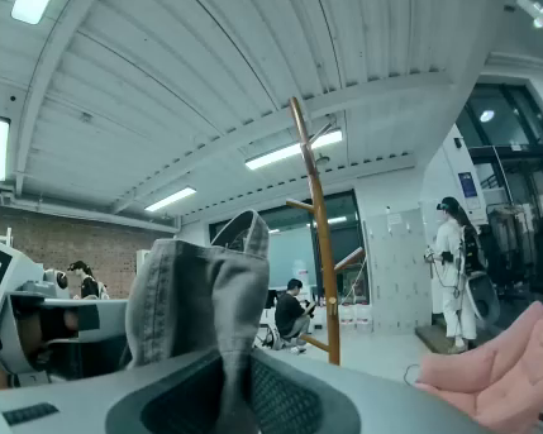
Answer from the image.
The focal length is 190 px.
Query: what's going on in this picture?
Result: it's a wide-angle view of a bright indoor workspace with a grey piece of fabric up close, a wooden stand, a pink chair and a few people in the background.
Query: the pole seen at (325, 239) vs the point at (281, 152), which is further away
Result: The point at (281, 152).
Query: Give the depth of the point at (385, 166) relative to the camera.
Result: 321cm.
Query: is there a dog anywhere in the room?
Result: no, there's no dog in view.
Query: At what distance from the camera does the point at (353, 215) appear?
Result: 360cm.
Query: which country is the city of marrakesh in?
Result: morocco
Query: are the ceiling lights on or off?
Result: the ceiling lights are on.
